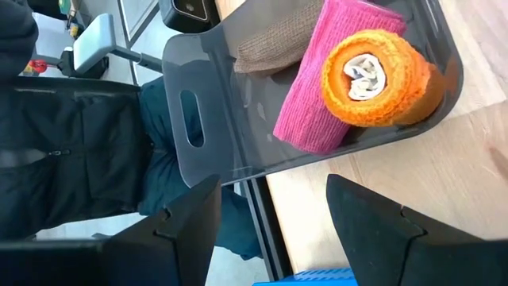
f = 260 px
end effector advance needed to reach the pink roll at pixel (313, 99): 65 mm.
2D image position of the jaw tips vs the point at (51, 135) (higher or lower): Lower.
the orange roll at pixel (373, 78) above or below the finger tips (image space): Above.
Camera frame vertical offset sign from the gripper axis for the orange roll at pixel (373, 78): Up.
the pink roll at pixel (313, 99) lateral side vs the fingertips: Right.
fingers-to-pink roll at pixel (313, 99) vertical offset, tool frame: Up by 23 mm.
